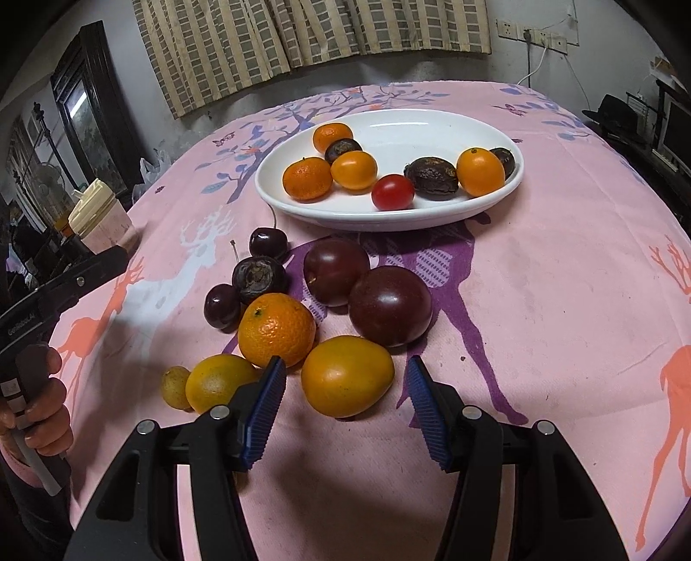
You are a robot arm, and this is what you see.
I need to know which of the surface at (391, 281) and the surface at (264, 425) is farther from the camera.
the surface at (391, 281)
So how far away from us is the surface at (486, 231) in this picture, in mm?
around 170 mm
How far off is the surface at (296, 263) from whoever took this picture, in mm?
around 191 mm
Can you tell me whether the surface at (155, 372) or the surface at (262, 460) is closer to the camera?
the surface at (262, 460)
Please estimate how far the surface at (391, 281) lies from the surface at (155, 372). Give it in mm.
around 181 mm
